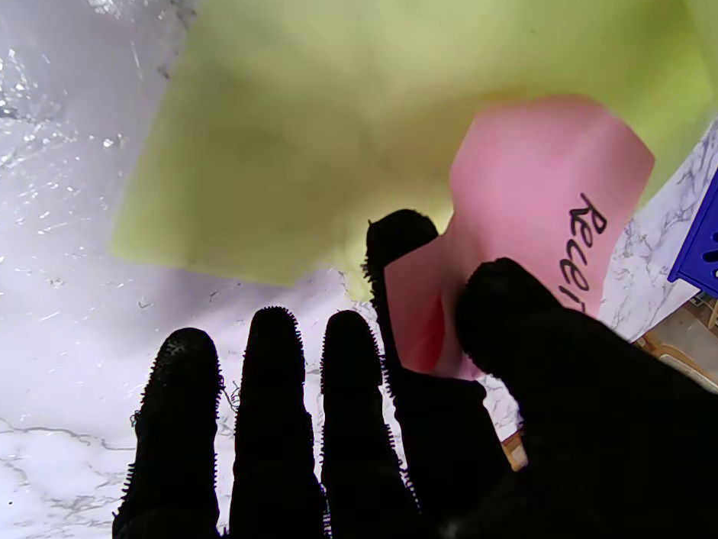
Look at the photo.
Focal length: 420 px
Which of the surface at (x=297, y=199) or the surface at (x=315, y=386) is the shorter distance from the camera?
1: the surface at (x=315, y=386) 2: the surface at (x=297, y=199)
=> 2
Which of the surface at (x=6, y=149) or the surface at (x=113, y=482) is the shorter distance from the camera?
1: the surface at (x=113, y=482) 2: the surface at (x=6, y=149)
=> 2
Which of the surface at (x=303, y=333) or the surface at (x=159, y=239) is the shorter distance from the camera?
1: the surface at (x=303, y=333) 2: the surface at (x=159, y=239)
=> 2
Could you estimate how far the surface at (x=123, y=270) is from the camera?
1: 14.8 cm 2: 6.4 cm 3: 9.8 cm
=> 1
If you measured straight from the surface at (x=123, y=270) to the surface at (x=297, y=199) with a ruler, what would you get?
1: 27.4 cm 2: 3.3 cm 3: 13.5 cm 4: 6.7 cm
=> 4
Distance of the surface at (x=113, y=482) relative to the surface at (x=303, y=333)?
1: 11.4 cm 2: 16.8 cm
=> 1
